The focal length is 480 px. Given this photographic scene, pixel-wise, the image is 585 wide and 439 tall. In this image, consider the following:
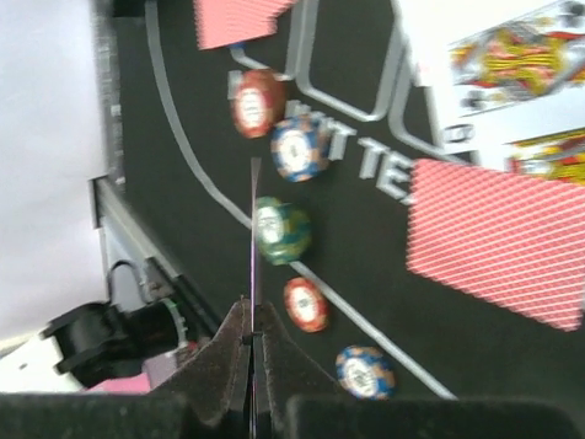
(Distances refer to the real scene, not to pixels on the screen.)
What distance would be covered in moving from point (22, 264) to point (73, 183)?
16.2 centimetres

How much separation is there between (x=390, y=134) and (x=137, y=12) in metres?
0.322

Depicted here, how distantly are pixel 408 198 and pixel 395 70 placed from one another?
0.217 ft

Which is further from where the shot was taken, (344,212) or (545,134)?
(344,212)

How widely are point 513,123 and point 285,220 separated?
0.156 metres

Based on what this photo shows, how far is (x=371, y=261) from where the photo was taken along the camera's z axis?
299 mm

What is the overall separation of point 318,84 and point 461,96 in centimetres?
9.8

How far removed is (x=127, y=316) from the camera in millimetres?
545

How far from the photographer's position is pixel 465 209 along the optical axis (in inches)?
9.41

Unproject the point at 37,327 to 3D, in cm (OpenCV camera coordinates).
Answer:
(-46.2, 19.5, 83.0)

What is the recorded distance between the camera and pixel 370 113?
273mm

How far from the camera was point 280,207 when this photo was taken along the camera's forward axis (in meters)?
0.327

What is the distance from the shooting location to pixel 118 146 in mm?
630

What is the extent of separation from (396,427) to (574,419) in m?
0.233

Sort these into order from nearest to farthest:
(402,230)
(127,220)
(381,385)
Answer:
(402,230) → (381,385) → (127,220)

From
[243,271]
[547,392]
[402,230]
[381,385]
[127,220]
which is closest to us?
[547,392]

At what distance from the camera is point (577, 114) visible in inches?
7.54

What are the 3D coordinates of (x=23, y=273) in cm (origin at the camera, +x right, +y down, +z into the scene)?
(-44.4, 8.9, 76.1)

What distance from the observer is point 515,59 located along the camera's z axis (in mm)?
205

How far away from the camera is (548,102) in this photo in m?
0.198

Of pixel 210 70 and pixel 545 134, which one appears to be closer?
pixel 545 134

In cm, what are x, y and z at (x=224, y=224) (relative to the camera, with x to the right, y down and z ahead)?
(-6.3, 0.5, 44.4)

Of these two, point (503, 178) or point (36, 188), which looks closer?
point (503, 178)
